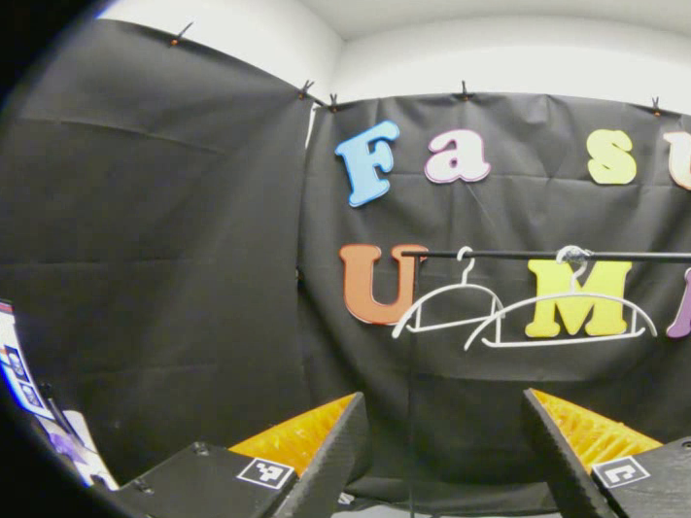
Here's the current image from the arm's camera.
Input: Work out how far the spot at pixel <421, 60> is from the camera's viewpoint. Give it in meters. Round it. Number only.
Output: 1.44
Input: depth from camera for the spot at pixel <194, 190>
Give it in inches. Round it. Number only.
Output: 32
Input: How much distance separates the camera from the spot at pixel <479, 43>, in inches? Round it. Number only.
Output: 50
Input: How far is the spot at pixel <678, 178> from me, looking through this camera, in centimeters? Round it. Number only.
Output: 51
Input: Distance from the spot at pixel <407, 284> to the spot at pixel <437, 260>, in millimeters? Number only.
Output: 128
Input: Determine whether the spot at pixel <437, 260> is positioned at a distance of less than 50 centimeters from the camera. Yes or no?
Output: no
